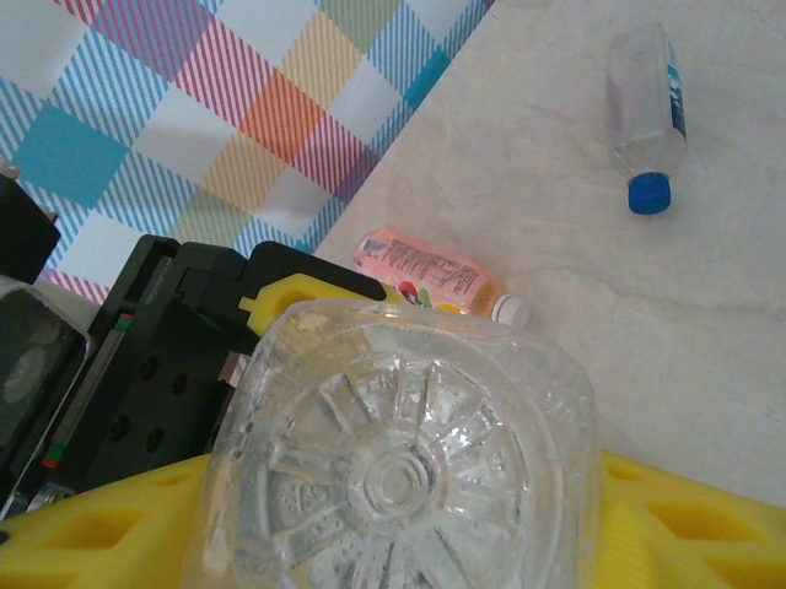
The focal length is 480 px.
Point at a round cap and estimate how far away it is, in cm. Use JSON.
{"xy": [647, 190], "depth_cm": 37.8}
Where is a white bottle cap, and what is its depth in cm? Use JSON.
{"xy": [511, 312], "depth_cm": 40.8}
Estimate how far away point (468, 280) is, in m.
0.43
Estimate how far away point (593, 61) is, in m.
0.50
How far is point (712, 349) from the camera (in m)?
0.35
